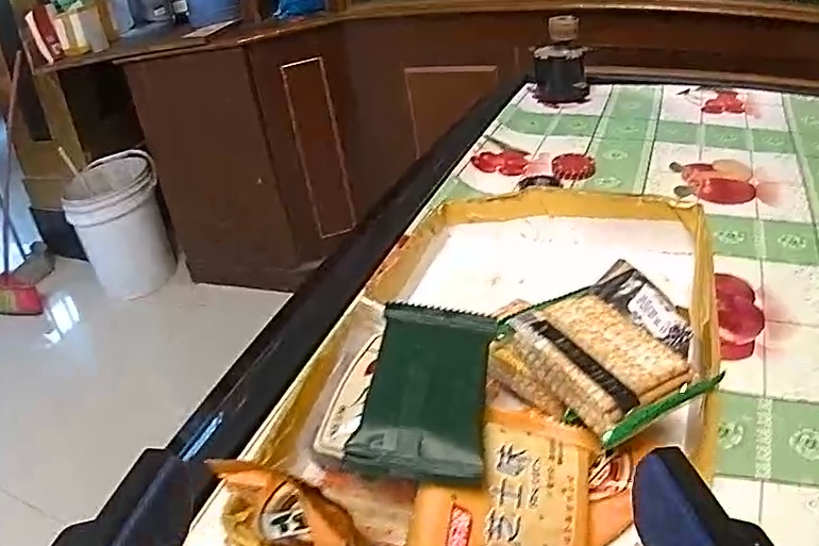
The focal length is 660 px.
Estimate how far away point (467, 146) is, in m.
0.608
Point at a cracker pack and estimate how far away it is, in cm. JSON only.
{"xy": [598, 352], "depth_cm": 27.5}
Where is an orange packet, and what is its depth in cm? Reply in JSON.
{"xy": [529, 523], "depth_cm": 23.1}
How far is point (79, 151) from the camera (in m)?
1.920
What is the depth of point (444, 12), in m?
1.368
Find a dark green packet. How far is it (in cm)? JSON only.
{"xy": [428, 395], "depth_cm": 25.3}
